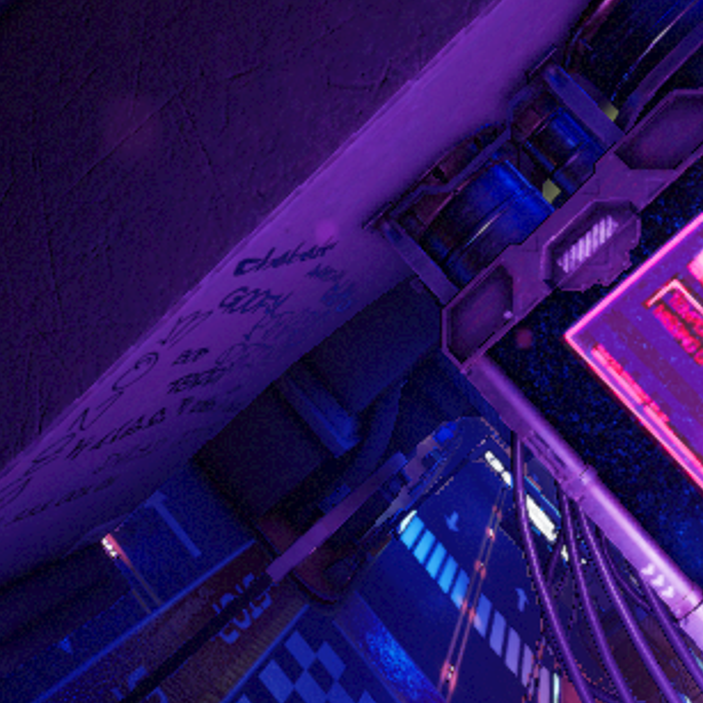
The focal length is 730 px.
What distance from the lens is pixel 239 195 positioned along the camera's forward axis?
18.2 feet

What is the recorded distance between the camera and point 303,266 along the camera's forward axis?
23.0 ft

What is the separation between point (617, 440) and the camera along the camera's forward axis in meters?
6.03

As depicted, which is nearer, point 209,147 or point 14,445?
point 209,147

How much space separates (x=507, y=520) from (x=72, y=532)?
17.0 meters

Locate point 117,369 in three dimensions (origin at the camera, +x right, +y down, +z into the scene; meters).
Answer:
(-1.76, 0.11, 5.95)

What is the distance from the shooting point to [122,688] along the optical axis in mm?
16381

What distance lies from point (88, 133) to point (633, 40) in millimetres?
4717

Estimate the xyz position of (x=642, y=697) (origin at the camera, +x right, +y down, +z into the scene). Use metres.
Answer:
(17.42, 20.35, 43.40)

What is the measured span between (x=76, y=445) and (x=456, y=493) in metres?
40.3

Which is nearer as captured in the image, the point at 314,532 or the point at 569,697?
the point at 314,532

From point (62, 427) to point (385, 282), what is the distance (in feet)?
17.1

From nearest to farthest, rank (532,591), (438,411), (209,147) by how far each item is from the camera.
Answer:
1. (209,147)
2. (438,411)
3. (532,591)

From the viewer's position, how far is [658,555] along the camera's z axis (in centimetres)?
593

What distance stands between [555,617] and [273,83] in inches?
228

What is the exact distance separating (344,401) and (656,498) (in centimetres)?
1823

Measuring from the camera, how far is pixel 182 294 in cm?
570

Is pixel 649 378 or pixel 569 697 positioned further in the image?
pixel 569 697

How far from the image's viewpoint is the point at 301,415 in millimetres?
23680

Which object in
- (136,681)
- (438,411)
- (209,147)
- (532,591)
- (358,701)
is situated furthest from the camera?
(532,591)

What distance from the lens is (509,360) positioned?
628 centimetres

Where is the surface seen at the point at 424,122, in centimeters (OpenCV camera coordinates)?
(63, -194, 599)

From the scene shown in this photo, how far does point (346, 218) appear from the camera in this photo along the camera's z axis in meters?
6.70
